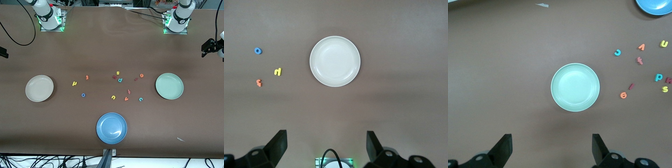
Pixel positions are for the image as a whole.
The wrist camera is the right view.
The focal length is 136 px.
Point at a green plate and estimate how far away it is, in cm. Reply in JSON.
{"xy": [575, 87], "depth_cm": 56.6}
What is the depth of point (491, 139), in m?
0.601
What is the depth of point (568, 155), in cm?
59.8
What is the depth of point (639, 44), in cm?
55.1
